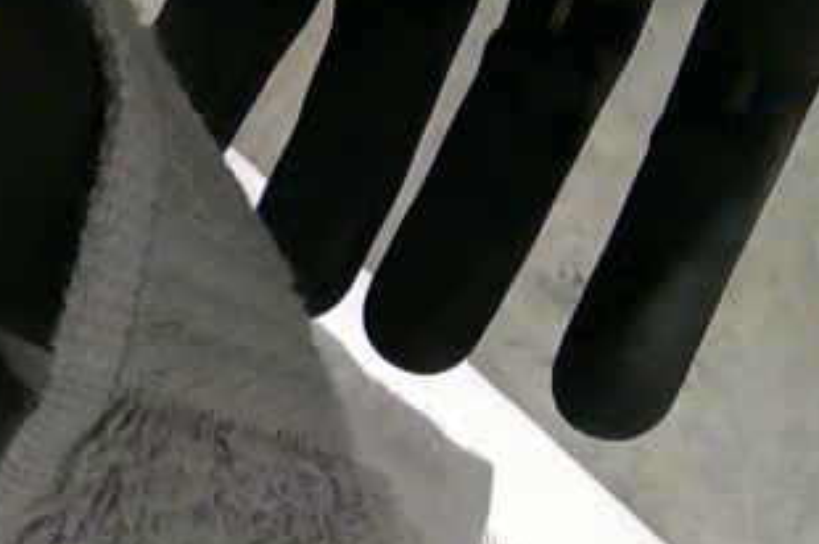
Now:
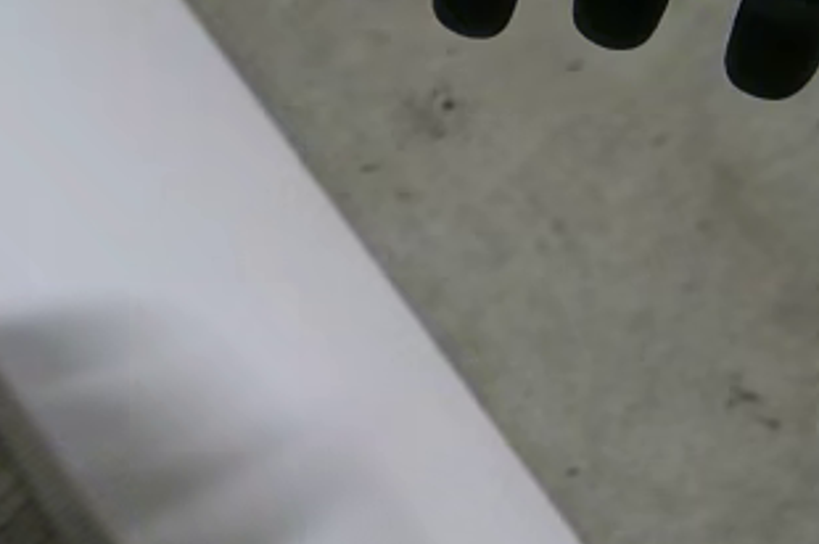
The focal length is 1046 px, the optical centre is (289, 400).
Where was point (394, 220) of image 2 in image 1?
[547, 385]
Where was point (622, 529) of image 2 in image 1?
out of view
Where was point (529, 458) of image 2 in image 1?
out of view
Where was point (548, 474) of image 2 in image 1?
out of view
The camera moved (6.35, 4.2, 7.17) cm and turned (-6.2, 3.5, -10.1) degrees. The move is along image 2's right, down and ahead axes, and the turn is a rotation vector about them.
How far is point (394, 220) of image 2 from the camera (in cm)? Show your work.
In image 1: (547, 385)
Lens distortion: small
Corrected for the turn = (547, 385) rotated by (6.2, -3.5, 10.1) degrees = (490, 312)
Parallax in x = 490 − 394 = 96 px
Pixels from centre = 490 − 289 = 201 px
Depth = (focal length × move right − pixels from centre × move ahead) ÷ parallax = (1046 × 6.35 − 201 × 7.17) ÷ 96 = (6642.1 − 1441.17) ÷ 96 = 5200.93 ÷ 96 = 54.2 cm
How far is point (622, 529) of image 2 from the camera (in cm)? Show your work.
In image 1: out of view, so can't triangulate
Depth by eye ≈ 52.8 cm
